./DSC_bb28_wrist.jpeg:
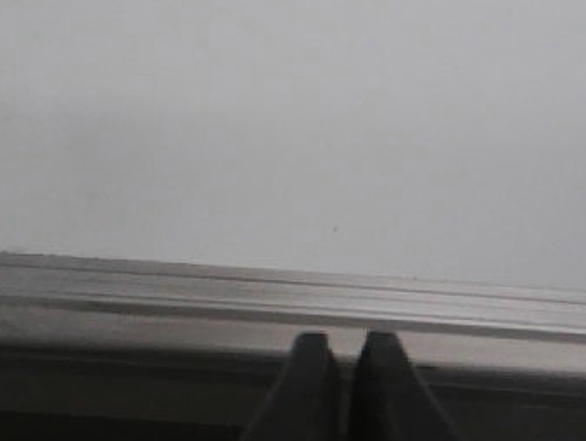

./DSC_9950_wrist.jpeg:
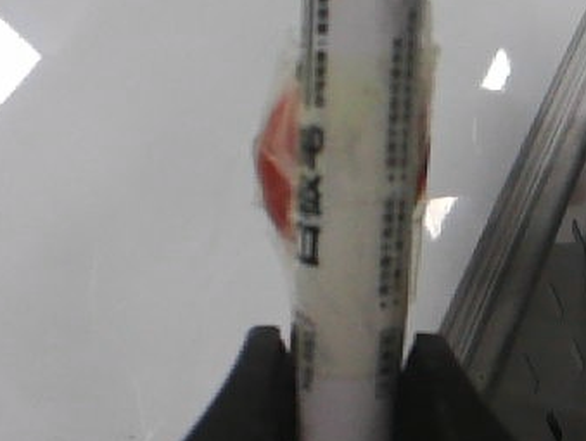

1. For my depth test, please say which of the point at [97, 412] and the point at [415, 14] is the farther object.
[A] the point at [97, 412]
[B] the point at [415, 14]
A
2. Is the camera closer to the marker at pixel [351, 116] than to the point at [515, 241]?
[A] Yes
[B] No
A
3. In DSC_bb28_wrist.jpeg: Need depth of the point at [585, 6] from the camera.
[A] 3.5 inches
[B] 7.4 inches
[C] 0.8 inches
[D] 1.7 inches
B
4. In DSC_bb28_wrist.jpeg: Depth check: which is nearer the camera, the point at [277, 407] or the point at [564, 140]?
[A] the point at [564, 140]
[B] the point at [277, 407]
B
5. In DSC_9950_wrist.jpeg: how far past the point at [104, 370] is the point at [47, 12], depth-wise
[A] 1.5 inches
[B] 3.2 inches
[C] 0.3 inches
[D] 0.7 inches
A
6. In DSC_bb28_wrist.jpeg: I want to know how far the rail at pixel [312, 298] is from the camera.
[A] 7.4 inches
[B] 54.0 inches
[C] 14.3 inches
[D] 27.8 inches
A
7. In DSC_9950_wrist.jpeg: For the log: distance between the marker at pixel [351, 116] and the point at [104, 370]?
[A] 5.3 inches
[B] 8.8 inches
A
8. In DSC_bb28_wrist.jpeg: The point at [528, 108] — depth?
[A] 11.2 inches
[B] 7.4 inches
B
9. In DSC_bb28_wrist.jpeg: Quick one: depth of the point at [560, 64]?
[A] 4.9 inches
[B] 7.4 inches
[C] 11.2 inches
B
